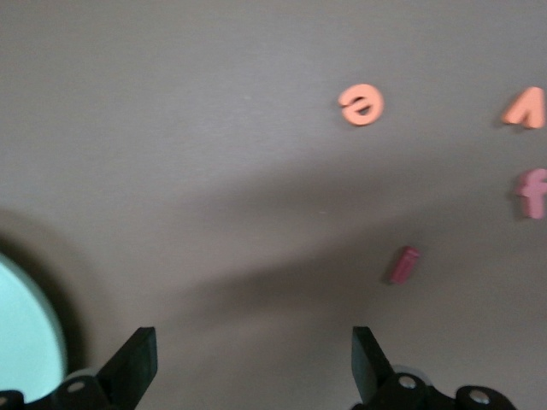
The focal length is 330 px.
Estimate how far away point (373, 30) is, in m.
0.21
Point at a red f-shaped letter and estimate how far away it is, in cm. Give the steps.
Location: (532, 192)
Endpoints: (531, 170), (531, 218)
Apparent span = 218 - 170 = 48 px
True span ≈ 3.2 cm
Depth = focal length × true span / apparent span = 330 × 3.2 / 48 = 22.0 cm
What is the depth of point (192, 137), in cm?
22.5
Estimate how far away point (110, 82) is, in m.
0.22
